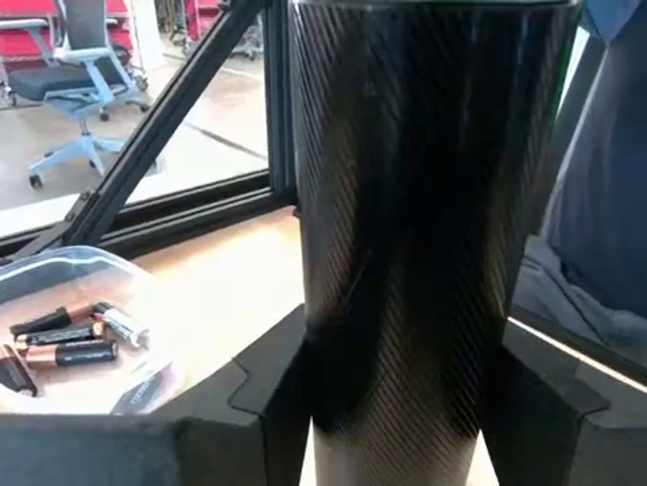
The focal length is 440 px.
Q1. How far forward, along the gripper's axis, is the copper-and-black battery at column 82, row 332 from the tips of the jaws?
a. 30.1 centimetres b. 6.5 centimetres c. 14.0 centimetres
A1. c

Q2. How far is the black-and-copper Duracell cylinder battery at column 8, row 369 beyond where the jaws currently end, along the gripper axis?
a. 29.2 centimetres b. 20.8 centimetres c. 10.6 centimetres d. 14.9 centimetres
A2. c

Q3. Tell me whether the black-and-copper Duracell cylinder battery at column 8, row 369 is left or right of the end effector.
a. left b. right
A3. a

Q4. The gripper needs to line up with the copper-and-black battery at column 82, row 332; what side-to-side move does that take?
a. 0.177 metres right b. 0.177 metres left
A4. b

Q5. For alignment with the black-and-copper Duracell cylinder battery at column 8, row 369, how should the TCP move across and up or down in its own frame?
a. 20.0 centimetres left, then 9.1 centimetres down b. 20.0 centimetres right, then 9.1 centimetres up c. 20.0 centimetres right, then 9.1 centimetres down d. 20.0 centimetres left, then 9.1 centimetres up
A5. a

